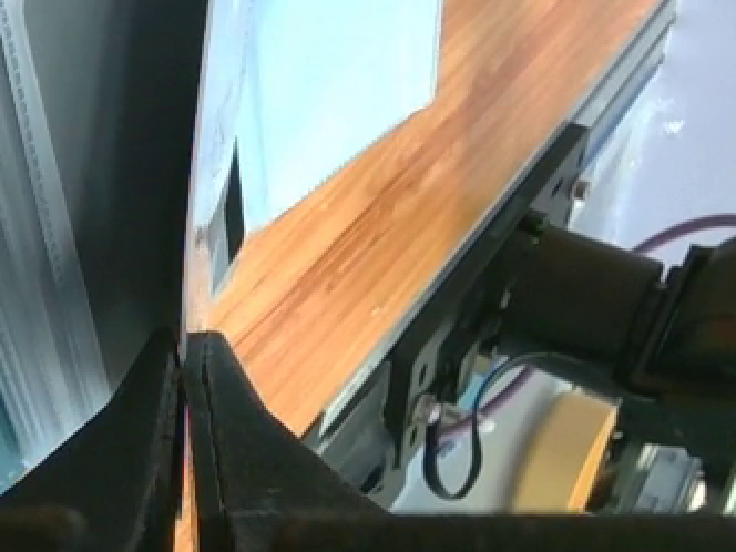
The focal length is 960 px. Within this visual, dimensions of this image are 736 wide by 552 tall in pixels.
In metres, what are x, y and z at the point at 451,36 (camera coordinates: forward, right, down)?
(0.300, 0.024, -0.074)

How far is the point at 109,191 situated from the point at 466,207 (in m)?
0.26

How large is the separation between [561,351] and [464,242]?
0.06 m

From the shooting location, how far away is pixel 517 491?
76.3 cm

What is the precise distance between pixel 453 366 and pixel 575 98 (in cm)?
16.4

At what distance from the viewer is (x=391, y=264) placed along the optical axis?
32.6 cm

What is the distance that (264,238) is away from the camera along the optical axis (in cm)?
23.3

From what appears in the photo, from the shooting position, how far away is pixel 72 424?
0.15m

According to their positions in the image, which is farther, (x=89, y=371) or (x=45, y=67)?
(x=89, y=371)

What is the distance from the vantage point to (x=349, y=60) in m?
0.20

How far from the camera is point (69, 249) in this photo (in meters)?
0.13

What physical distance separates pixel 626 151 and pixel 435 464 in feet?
1.03

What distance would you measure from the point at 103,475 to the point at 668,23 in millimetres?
651

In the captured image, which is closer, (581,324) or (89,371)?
(89,371)

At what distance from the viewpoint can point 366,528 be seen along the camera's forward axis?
35 millimetres

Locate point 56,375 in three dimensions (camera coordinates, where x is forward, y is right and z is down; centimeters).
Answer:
(14.5, -4.9, 1.6)

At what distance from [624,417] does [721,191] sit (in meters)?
0.38

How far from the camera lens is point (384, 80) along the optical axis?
0.731 ft

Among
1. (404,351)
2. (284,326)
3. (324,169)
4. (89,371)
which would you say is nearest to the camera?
(89,371)

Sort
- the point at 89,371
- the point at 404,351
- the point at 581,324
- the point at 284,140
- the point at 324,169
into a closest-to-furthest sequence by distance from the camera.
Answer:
the point at 89,371
the point at 284,140
the point at 324,169
the point at 404,351
the point at 581,324

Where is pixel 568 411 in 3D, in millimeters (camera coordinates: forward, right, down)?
(776, 148, 102)

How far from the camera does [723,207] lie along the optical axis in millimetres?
750

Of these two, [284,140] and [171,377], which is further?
[284,140]
